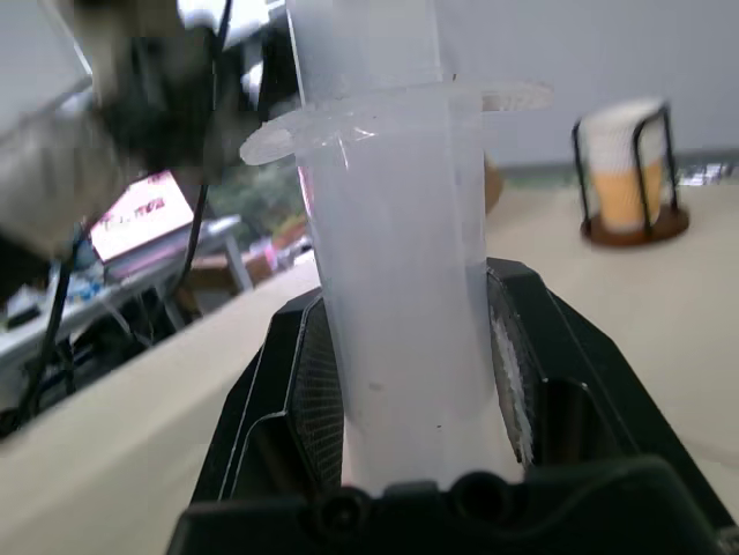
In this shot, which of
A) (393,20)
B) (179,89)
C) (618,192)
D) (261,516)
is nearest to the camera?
(261,516)

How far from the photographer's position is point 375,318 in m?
0.085

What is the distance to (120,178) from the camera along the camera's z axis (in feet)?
0.809

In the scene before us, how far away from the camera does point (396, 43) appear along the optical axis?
0.083m

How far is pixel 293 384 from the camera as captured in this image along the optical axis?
0.221ft

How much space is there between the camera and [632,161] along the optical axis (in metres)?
0.419

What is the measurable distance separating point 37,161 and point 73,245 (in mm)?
57

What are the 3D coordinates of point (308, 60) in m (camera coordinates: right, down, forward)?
(-0.011, -0.042, 0.088)

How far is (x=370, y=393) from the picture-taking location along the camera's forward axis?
0.294ft

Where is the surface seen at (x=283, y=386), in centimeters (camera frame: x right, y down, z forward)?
(-1.2, 1.6, 6.7)

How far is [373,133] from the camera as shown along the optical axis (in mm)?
79

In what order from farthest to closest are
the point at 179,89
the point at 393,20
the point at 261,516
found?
the point at 179,89
the point at 393,20
the point at 261,516

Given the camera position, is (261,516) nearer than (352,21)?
Yes

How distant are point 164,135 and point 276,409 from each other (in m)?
0.163

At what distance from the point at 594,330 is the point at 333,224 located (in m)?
0.047

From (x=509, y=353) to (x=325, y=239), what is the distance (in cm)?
3.9

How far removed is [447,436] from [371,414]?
0.051 ft

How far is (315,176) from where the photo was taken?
0.084 metres

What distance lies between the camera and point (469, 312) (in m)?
0.085

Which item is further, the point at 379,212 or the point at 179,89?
the point at 179,89

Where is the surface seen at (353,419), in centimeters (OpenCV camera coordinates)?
(-0.2, 2.9, 9.3)

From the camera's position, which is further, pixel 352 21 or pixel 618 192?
pixel 618 192
